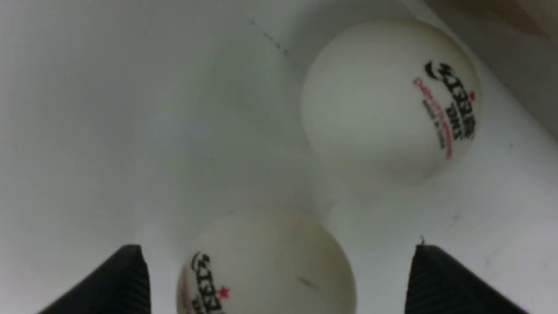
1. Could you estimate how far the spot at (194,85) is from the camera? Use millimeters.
Approximately 144 mm.
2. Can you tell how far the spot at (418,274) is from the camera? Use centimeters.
Approximately 11.2 cm.
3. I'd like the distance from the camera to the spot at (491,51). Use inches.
Approximately 5.2 in.
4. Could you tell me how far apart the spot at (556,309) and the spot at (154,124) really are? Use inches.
Approximately 4.9 in.
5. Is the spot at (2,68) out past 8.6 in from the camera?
No.
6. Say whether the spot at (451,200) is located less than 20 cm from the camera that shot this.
Yes.
